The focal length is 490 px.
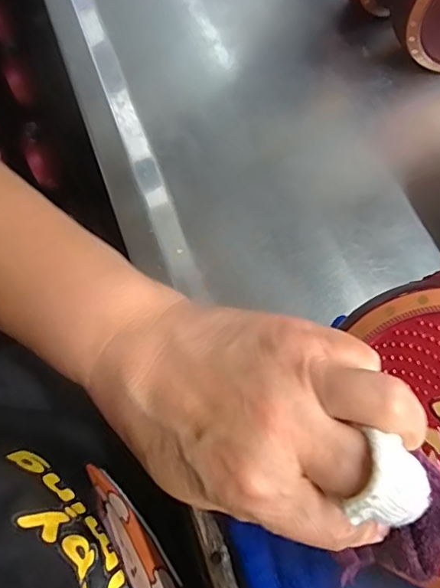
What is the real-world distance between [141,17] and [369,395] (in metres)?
0.564

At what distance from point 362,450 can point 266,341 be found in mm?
52

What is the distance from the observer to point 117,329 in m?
0.207

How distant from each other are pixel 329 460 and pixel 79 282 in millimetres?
125

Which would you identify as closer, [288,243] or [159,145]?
[288,243]

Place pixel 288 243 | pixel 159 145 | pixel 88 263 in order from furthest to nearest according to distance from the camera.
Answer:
pixel 159 145 → pixel 288 243 → pixel 88 263

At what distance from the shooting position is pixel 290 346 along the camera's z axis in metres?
0.187

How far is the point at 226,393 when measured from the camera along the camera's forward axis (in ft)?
0.601

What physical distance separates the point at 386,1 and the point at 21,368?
1.454 ft

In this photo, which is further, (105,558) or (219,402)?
(105,558)

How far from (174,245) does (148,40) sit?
0.358m

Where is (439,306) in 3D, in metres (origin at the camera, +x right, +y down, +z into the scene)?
(0.101, 0.006, 0.218)

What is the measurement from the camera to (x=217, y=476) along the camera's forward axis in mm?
175

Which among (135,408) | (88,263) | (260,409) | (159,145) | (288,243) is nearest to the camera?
(260,409)

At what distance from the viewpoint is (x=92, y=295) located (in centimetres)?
21.4

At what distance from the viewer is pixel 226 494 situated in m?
0.174

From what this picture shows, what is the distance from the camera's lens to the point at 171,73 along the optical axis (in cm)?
63.0

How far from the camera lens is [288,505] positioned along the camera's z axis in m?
0.173

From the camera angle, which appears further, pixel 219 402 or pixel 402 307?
pixel 402 307

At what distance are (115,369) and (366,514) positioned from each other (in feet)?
0.348

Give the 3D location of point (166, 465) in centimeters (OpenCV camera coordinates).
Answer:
(-1.9, 6.3, 19.0)

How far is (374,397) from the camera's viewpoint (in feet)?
0.551

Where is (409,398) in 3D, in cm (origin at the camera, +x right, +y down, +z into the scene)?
(6.6, 3.6, 17.0)
